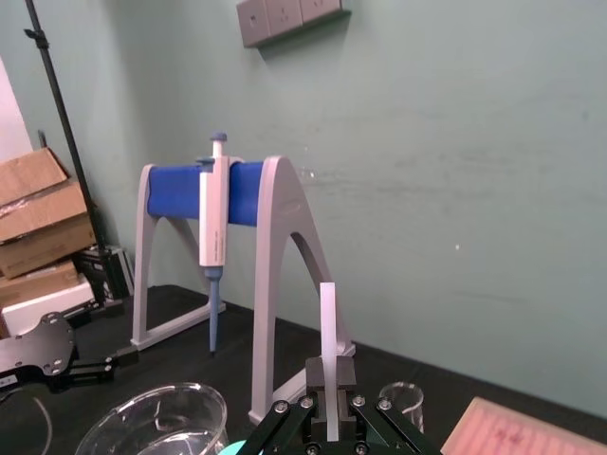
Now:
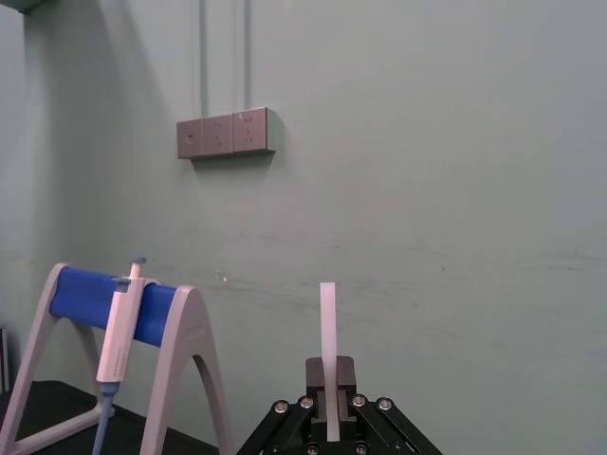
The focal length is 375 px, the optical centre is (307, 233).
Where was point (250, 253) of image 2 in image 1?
[336, 141]
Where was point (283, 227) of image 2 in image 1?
[369, 104]
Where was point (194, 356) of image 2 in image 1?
[293, 235]
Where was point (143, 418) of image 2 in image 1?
[252, 310]
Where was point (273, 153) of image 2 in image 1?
[349, 14]
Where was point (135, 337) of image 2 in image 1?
[229, 220]
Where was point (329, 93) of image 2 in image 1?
out of view
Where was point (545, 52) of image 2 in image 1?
out of view
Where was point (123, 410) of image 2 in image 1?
[232, 305]
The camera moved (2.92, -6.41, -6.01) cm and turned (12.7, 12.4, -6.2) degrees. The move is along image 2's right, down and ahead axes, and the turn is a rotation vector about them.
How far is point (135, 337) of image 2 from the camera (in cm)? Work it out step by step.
In image 1: (229, 220)
Lens distortion: small
Corrected for the turn = (229, 220) rotated by (-12.7, -12.4, 6.2) degrees = (134, 292)
Disparity in y = 292 - 337 = -45 px
Pixels from centre = 292 - 233 = 59 px
Depth = (focal length * move down - pixels from centre * move ahead) / disparity = (375 * (-6.41) - 59 * (-6.01)) / (-45) = (-2403.75 - (-354.59)) / (-45) = -2049.16 / (-45) = 45.5 cm
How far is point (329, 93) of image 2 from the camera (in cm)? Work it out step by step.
In image 1: out of view, so can't triangulate
Estimated depth ≈ 73.7 cm
